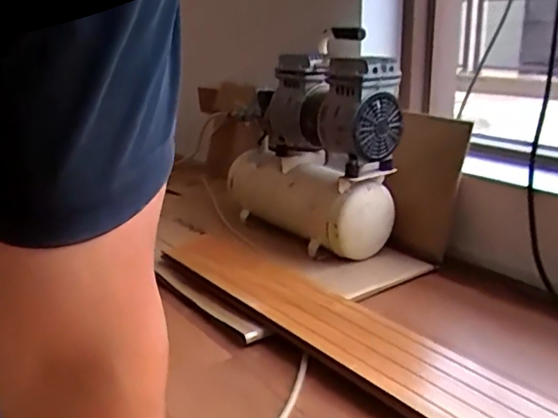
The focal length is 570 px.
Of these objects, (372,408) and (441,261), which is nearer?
(372,408)

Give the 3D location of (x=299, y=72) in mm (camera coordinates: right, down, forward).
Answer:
(41, -279, 1156)

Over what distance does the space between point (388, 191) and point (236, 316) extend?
429mm

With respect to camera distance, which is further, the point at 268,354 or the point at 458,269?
the point at 458,269

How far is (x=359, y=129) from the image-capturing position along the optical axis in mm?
1026

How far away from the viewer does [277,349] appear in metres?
0.830

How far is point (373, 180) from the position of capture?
3.695 ft

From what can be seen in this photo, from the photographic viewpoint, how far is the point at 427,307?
3.641 feet

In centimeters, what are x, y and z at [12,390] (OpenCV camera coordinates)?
(-14.1, 9.7, 30.2)

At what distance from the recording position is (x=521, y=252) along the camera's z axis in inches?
39.64

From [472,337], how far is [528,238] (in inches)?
7.97

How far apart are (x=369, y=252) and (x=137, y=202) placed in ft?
2.934

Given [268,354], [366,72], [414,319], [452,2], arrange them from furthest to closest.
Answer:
1. [452,2]
2. [414,319]
3. [366,72]
4. [268,354]

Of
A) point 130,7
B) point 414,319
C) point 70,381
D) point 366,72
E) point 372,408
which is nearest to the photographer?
point 130,7

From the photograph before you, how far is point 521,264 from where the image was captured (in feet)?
3.304

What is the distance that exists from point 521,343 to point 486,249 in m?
0.204

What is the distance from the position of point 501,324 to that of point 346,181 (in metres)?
0.369

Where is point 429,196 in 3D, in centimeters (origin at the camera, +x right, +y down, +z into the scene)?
(30.5, -2.5, 115.4)

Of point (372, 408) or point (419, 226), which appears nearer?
point (372, 408)

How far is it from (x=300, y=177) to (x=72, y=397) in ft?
3.033

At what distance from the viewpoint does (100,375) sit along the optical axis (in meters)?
0.288

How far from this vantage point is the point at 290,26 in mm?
1297

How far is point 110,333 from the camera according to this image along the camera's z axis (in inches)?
11.07
